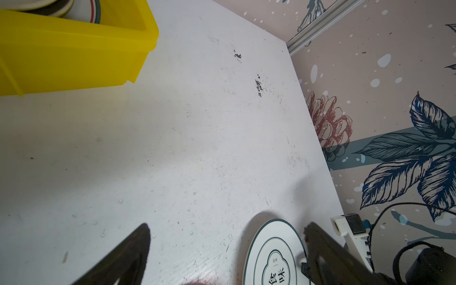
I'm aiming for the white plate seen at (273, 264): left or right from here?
right

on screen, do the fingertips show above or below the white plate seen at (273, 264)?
above

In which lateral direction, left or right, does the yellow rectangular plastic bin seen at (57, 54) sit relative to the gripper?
left

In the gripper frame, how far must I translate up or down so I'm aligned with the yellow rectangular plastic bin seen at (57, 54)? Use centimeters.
up: 8.7

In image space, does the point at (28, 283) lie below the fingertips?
yes

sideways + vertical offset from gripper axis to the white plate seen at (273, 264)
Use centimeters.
right: 8.5, then down: 23.1

